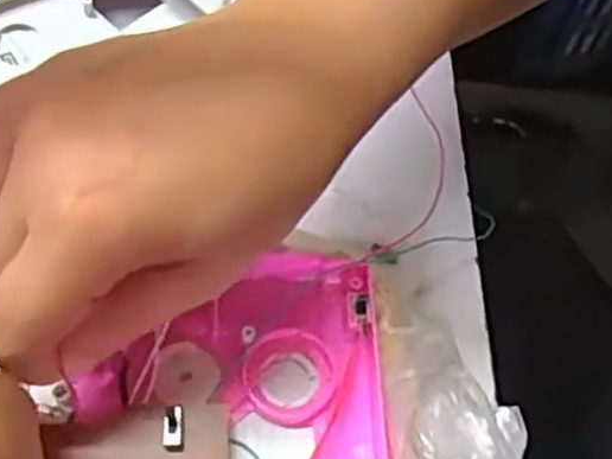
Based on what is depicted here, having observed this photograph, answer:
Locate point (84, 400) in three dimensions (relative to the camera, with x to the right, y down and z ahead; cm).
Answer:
(-7.3, 5.6, 27.3)

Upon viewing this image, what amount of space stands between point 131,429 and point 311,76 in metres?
0.127

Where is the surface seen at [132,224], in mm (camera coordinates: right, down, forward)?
(-43, -1, 204)

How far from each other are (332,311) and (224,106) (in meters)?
0.106

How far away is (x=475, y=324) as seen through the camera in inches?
13.65

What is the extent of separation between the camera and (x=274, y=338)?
0.294 metres

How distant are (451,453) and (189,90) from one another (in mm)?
146

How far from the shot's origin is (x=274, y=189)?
221 mm

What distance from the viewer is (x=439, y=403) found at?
284 millimetres

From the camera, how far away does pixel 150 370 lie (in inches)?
11.11

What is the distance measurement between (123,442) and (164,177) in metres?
0.103

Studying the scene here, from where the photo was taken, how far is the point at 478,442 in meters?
0.282

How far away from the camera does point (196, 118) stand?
0.696 ft

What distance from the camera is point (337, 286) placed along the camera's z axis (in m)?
0.299

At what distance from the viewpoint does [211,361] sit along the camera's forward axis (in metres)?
0.289

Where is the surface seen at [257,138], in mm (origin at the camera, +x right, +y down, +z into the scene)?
(-13, -23, 216)
